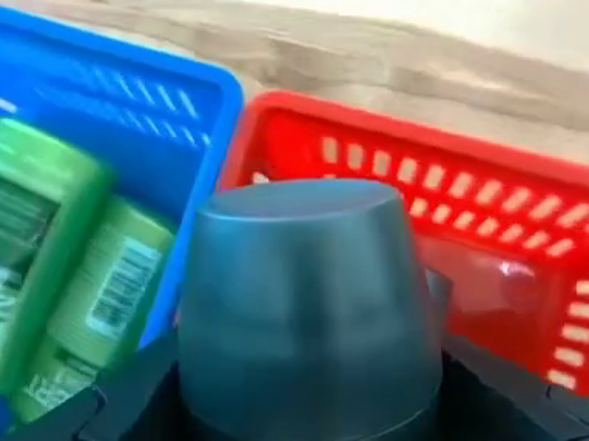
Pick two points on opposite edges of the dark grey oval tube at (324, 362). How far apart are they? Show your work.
Actual size ≈ 4.1 cm
Opposite edges: (181, 362), (440, 362)
Size in the image = 440 - 181 = 259 px
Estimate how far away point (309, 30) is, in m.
0.181
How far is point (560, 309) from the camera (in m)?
0.155
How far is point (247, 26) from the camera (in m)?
0.185
